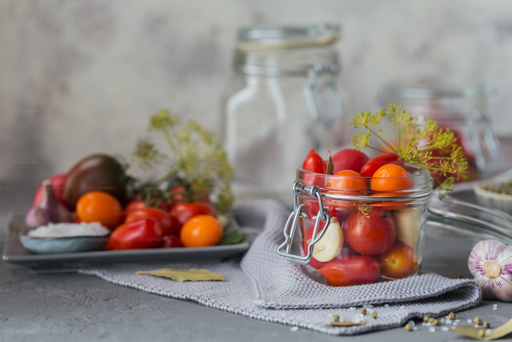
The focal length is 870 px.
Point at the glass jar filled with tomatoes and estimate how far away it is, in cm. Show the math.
Position in the image: (359, 221)
Opposite edges: (278, 252), (431, 192)
Apparent size = √((431 − 278)² + (252 − 192)²) = 164 px
Physical size ≈ 12.5 cm
Depth = focal length × physical size ÷ apparent size = 870 × 12.5 ÷ 164 = 66.3 cm
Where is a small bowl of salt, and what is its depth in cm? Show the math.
Position in the image: (64, 237)
Opposite edges: (19, 240), (109, 234)
Apparent size = √((109 − 19)² + (240 − 234)²) = 90 px
Physical size ≈ 7.5 cm
Depth = focal length × physical size ÷ apparent size = 870 × 7.5 ÷ 90 = 72.5 cm
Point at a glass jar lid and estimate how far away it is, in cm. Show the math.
Position in the image: (288, 36)
Opposite edges: (238, 39), (339, 33)
Apparent size = √((339 − 238)² + (39 − 33)²) = 101 px
Physical size ≈ 10.5 cm
Depth = focal length × physical size ÷ apparent size = 870 × 10.5 ÷ 101 = 90.4 cm
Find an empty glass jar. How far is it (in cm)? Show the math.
Position in the image: (280, 105)
Opposite edges: (256, 196), (302, 27)
Apparent size = √((302 − 256)² + (196 − 27)²) = 175 px
Physical size ≈ 18.9 cm
Depth = focal length × physical size ÷ apparent size = 870 × 18.9 ÷ 175 = 94.0 cm
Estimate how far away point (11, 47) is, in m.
1.015
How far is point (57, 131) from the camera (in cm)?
104.7
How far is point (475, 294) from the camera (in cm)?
65.0
